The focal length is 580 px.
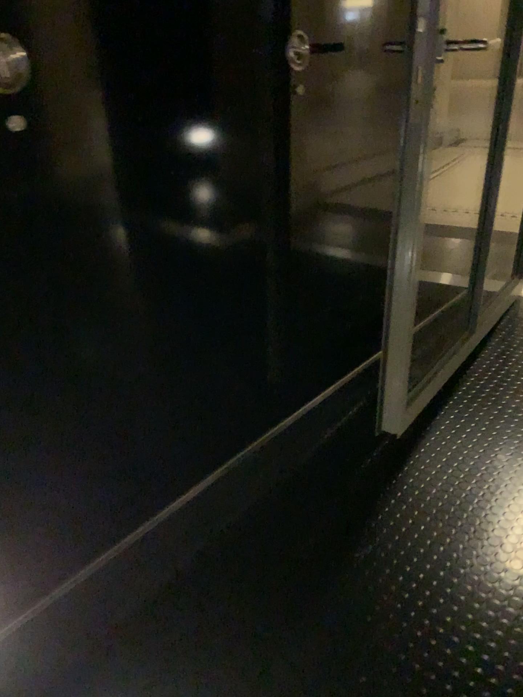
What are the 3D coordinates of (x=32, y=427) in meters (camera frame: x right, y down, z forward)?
(-0.41, 0.15, 1.02)

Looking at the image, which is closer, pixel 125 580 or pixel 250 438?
pixel 125 580

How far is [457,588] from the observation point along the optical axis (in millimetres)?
1361

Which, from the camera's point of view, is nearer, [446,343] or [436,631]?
[436,631]

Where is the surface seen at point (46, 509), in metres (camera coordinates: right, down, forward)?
(-0.41, 0.32, 1.10)

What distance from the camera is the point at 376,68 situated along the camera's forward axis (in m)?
1.49

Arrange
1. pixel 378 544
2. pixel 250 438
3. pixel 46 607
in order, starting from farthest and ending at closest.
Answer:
pixel 250 438 → pixel 378 544 → pixel 46 607

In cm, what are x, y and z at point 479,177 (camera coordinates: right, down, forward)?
(73, -55, 192)

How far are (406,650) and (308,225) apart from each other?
1.01 metres

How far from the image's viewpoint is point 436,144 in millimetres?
1522

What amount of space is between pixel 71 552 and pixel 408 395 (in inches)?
44.0

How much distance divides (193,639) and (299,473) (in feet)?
1.94

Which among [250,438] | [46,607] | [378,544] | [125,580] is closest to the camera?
[46,607]

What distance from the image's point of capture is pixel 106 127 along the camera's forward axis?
97cm

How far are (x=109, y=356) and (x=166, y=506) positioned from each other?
18.2 inches

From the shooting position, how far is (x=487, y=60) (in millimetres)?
1749

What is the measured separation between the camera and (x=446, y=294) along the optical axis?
7.07ft

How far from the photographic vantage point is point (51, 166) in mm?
910

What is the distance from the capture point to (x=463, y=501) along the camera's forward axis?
1.60m

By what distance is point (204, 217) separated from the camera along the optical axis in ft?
3.96

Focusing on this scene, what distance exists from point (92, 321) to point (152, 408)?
27 centimetres

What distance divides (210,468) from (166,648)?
1.36 ft

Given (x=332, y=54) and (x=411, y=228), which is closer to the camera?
(x=332, y=54)
